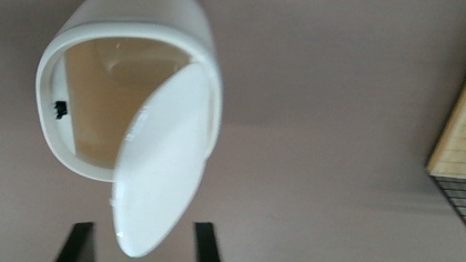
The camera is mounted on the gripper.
What's the distance from the claw tips to the lid at x=160, y=164? ~4.2 inches
